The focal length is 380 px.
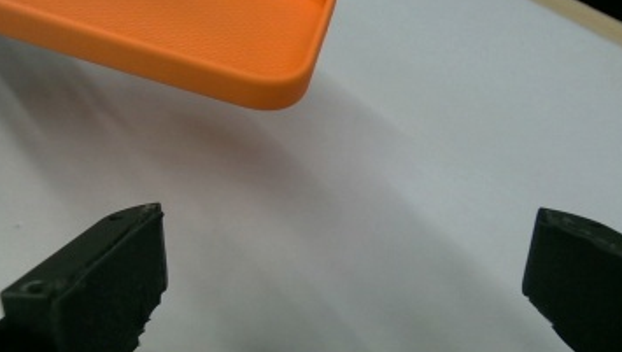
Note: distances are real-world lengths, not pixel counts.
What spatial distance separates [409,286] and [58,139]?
0.167 metres

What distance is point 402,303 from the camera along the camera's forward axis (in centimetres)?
14.4

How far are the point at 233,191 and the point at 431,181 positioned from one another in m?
0.092

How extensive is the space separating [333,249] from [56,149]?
5.17 inches

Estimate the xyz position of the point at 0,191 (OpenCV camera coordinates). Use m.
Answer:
(-0.128, 0.007, 0.154)

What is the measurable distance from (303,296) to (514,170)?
123 mm

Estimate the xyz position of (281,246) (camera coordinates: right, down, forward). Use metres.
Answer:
(-0.012, 0.028, 0.153)

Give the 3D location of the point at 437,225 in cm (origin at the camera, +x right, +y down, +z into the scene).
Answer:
(5.5, 2.2, 16.6)

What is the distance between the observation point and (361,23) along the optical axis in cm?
24.9

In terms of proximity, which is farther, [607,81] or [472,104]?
[607,81]

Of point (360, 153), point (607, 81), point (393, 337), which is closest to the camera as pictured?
point (393, 337)

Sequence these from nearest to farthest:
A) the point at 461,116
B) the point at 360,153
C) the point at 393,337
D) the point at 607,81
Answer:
the point at 393,337 < the point at 360,153 < the point at 461,116 < the point at 607,81

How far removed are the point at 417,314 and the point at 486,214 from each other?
0.197 ft

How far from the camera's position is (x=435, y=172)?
0.601 feet

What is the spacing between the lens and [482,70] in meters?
0.232

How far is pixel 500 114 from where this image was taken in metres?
0.211

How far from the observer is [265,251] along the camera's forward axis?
15.1 cm

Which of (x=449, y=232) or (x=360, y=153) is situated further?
(x=360, y=153)

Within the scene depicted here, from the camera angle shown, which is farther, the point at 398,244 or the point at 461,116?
the point at 461,116

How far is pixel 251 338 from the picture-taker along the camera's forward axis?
5.16 inches

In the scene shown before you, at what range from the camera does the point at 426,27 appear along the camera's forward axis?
25.4cm

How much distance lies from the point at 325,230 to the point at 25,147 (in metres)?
0.138

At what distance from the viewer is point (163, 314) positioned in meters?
0.133
